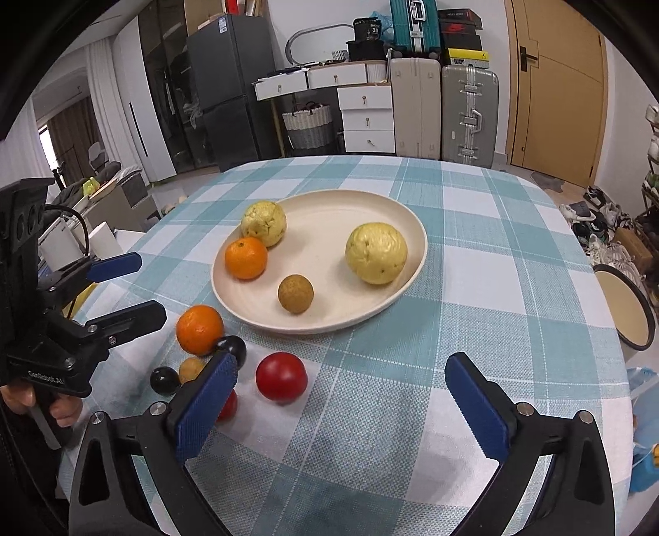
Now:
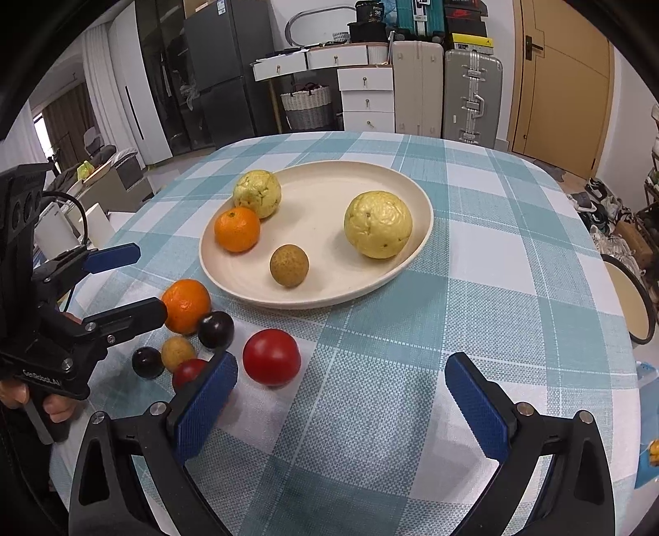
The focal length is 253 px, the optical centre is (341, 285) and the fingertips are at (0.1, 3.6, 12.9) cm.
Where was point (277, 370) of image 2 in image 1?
[286, 389]
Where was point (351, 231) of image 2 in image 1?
[352, 259]
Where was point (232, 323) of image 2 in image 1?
[245, 346]
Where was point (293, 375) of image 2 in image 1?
[300, 393]
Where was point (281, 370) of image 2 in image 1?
[290, 388]
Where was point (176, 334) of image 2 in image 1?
[191, 355]
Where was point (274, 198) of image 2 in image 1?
[280, 228]
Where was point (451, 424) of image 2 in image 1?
[442, 435]
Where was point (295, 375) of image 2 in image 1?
[302, 393]
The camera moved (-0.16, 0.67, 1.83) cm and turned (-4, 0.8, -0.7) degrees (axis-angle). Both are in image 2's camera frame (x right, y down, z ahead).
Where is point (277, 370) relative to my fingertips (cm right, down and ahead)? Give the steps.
Same point in image 1: (286, 389)
Lens distortion: small
Corrected for the turn = (286, 389) rotated by (4, -0.8, 0.7) degrees = (283, 369)
Shift in x = 283 - 277 = 6 px, too small to triangulate
Depth ≈ 12.3 cm
Right of the camera ≈ -3.3 cm
Down from the camera ≈ 4.4 cm
Offset = (right, down, depth) - fingertips = (-3.3, 4.4, 12.3) - (0.1, 3.6, 12.9) = (-3.4, 0.8, -0.6) cm
Between the fingers? maybe
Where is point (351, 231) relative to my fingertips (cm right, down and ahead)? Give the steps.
Same point in image 1: (352, 259)
Lens distortion: too large to triangulate
Depth ≈ 17.2 cm
Right of the camera = (x - centre x) * depth / focal length = (351 - 341) * 17.2 / 253 = 0.7 cm
Down from the camera = (y - centre y) * depth / focal length = (231 - 285) * 17.2 / 253 = -3.7 cm
Offset = (right, down, depth) - fingertips = (0.7, -3.7, 17.2) - (0.1, 3.6, 12.9) = (0.6, -7.3, 4.3) cm
Between the fingers? no
